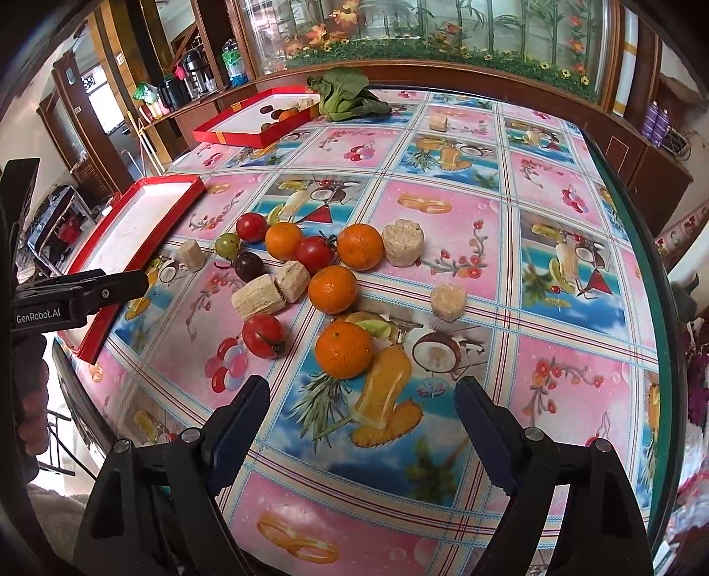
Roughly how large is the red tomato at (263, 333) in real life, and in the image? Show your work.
True size ≈ 3.0 cm
Edges: (263, 314), (263, 358)
Size in pixels = 358 - 314 = 44 px
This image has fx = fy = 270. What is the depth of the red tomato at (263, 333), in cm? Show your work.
Distance from the camera = focal length × true size / size in pixels = 270 × 3.0 / 44 = 18.4 cm
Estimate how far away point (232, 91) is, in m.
1.020
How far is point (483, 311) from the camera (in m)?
0.190
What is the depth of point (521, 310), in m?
0.186
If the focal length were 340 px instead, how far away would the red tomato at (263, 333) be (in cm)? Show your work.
Distance from the camera = focal length × true size / size in pixels = 340 × 3.0 / 44 = 23.2 cm
